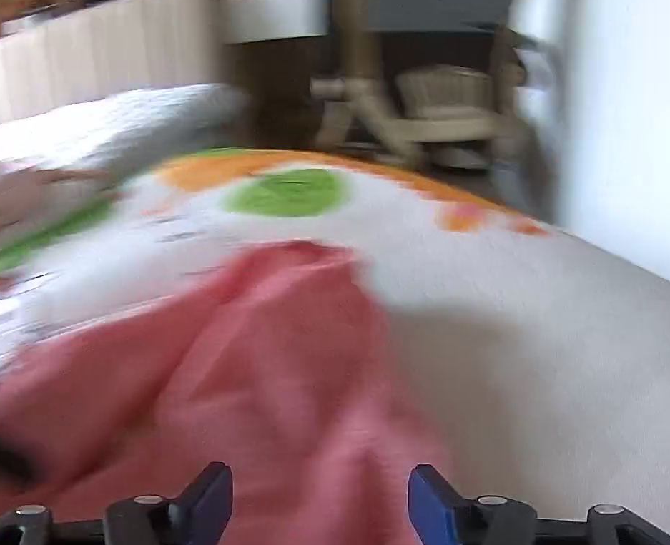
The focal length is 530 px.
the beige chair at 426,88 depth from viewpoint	117.0 centimetres
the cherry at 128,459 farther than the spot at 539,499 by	not visible
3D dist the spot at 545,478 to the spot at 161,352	20.7 centimetres
